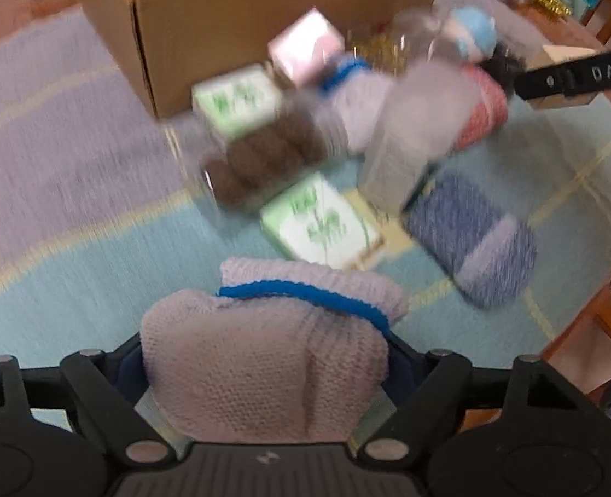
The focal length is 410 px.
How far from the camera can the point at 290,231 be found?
21.7cm

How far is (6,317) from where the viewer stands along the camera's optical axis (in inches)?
7.36

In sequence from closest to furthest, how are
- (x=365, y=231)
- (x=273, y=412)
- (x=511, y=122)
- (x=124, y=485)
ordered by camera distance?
(x=124, y=485), (x=273, y=412), (x=365, y=231), (x=511, y=122)

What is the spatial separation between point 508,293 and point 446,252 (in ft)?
0.144

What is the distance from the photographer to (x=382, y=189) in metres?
0.236

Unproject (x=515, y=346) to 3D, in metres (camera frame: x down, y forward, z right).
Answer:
(0.061, 0.223, 0.130)

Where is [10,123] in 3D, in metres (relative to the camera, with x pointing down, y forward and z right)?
(-0.097, 0.247, -0.230)

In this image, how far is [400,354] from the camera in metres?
0.122

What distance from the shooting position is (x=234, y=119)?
241mm

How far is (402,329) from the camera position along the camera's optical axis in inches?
8.64

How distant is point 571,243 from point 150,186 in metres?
0.303

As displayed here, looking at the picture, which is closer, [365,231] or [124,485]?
[124,485]

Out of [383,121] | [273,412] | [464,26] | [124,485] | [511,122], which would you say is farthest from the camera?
[511,122]

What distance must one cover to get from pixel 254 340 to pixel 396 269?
0.455ft

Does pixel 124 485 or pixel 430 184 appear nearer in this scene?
pixel 124 485

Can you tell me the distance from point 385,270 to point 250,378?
0.139 meters

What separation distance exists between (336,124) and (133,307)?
0.152m

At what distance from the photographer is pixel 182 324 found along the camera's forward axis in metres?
0.120

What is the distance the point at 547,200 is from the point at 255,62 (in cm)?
24.3

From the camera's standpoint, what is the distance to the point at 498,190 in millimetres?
274

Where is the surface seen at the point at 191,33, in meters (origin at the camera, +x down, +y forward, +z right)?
(-0.126, 0.208, -0.065)

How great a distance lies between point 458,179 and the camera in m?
0.232

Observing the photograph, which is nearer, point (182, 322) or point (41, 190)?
point (182, 322)
